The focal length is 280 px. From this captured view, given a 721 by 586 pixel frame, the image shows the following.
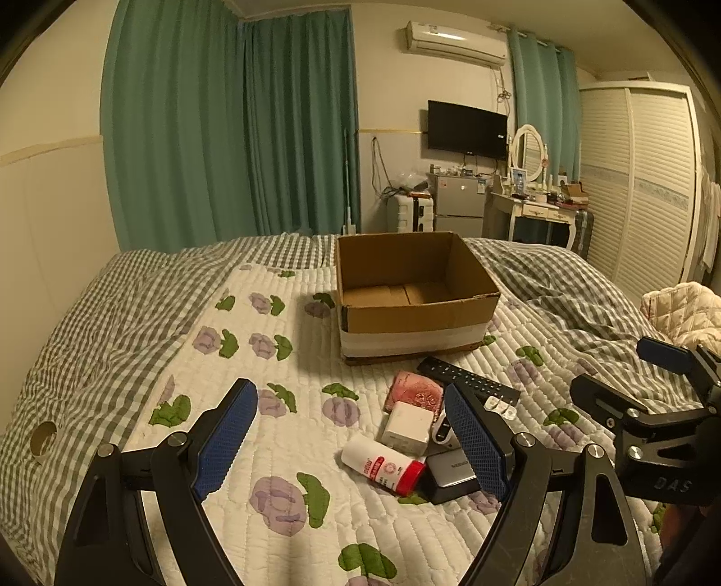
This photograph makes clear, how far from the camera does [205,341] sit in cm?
30.0

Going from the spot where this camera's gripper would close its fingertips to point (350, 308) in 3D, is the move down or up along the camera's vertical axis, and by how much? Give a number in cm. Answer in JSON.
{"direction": "up", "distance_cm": 3.5}

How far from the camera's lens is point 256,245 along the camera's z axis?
2.069 ft

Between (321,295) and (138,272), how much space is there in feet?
1.942

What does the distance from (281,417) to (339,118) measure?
2.375 metres

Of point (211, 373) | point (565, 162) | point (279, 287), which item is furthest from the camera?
point (565, 162)

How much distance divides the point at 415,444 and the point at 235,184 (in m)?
2.112

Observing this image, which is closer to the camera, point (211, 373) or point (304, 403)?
point (211, 373)

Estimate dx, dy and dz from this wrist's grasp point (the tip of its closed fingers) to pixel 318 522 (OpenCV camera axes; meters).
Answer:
(-0.024, 0.127, 0.033)

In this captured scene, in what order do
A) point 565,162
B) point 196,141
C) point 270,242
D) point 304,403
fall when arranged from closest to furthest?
point 304,403, point 270,242, point 196,141, point 565,162

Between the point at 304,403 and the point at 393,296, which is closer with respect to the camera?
the point at 304,403

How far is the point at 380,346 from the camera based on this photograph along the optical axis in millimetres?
364

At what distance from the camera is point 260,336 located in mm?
380

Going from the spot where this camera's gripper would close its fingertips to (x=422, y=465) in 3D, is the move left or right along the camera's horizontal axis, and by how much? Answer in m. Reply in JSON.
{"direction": "right", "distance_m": 0.065}

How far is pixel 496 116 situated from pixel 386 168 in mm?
1145

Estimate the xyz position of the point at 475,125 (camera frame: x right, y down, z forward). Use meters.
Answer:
(1.047, -1.527, 1.774)

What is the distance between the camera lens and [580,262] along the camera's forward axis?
0.415 metres

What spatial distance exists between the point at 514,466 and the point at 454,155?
246.4 cm

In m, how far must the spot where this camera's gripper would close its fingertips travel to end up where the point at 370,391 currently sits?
0.236

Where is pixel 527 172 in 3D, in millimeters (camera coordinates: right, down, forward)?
(1587, -1214, 1886)

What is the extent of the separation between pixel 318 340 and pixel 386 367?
0.371 feet

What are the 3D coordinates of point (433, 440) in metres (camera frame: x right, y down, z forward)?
(0.091, 0.143, 0.268)

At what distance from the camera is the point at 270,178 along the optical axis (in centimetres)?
214.1

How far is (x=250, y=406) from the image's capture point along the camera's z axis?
103mm

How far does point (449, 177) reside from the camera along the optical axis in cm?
174.7

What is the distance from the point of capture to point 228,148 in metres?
1.630

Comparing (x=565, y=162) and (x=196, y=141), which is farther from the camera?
(x=565, y=162)
